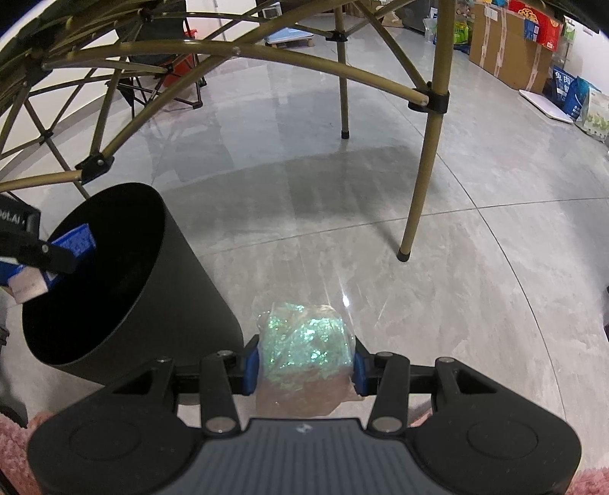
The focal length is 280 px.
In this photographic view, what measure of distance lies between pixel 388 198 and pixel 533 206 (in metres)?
0.425

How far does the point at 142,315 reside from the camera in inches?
7.53

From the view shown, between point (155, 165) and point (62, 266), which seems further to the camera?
point (155, 165)

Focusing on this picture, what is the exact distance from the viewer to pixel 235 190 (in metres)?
0.643

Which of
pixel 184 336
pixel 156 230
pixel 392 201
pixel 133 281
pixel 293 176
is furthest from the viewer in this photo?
pixel 293 176

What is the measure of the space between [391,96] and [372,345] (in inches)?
36.71

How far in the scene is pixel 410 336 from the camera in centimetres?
43.1

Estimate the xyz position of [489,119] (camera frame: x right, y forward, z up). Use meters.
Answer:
(0.707, 0.796, 0.600)

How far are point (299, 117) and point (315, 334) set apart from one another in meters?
0.870

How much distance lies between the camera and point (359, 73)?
21.2 centimetres

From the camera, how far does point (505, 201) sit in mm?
569

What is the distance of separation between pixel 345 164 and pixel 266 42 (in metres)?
1.405

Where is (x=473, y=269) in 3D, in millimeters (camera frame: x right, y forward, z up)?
(325, 482, 12)

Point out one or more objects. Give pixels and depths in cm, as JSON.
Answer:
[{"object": "crumpled iridescent wrapper", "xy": [305, 339], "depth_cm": 12.3}, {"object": "bin", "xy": [183, 289], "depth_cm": 24.2}]

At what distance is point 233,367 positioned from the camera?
0.097 metres

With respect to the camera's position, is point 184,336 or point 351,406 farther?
point 351,406

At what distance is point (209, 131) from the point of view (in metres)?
0.824

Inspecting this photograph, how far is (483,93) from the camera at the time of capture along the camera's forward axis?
0.942 metres
